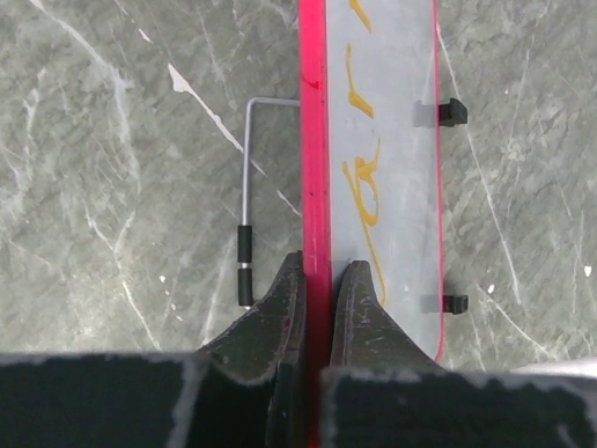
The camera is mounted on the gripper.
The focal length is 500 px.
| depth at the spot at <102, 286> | 34.6 centimetres. |
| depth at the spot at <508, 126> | 41.7 centimetres. |
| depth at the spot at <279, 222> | 37.3 centimetres. |
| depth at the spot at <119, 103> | 34.8 centimetres. |
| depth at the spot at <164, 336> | 35.5 centimetres. |
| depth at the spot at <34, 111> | 33.7 centimetres. |
